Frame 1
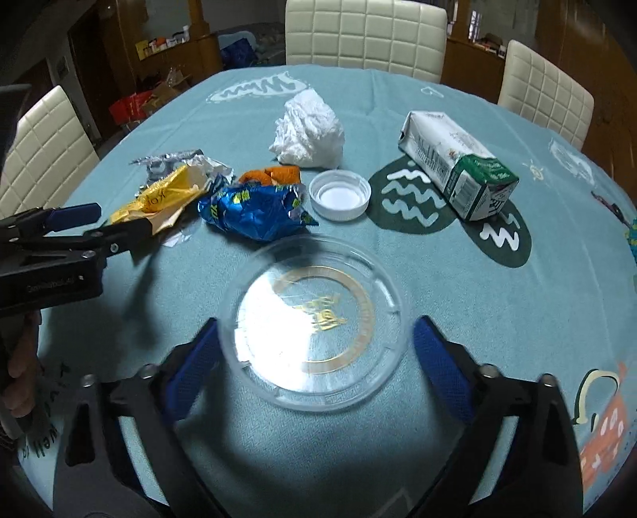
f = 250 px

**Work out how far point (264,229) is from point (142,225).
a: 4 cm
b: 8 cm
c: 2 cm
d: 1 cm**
b

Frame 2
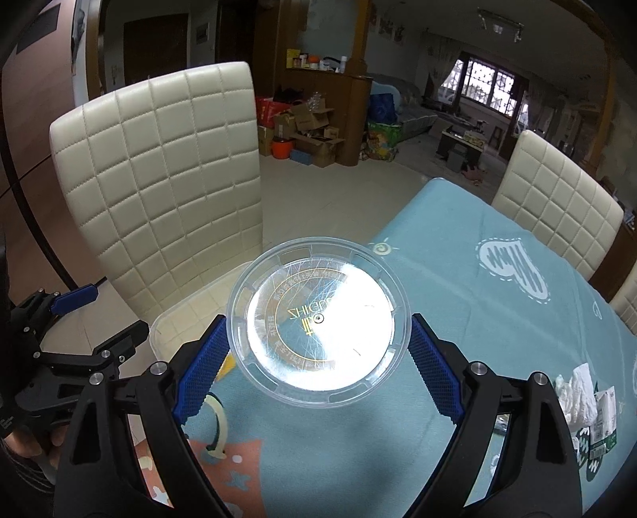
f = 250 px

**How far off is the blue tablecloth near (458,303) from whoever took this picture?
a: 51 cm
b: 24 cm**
b

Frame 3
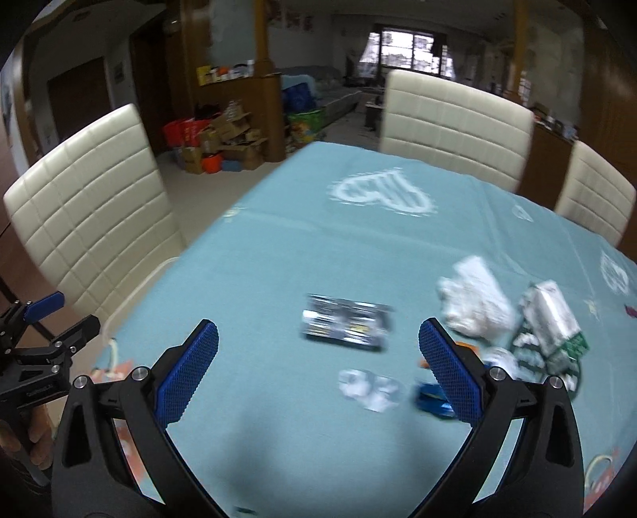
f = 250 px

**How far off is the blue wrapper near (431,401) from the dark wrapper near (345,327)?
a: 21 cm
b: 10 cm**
b

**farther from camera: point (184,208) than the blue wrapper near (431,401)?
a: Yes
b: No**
a

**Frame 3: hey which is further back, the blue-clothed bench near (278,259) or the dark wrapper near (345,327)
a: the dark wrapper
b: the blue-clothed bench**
b

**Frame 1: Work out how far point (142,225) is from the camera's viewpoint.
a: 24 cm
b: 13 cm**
b

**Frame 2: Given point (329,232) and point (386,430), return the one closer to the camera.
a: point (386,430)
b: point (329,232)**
a

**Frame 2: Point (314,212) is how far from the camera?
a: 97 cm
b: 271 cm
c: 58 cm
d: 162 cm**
d

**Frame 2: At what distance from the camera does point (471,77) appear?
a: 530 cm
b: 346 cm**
b

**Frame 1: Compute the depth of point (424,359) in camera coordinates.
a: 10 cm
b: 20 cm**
a

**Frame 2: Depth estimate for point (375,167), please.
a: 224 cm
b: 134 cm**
a

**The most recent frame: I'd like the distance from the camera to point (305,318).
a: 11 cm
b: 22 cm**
b

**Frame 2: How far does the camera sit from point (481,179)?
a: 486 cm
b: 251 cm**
b

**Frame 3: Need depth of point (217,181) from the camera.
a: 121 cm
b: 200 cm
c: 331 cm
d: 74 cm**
b

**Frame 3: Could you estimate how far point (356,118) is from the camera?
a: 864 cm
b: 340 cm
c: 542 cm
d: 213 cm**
b

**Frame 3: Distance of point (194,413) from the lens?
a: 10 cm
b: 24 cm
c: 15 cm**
c

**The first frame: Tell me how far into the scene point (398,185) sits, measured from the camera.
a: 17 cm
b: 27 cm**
a

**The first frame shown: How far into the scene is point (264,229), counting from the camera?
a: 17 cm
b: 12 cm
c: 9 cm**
b

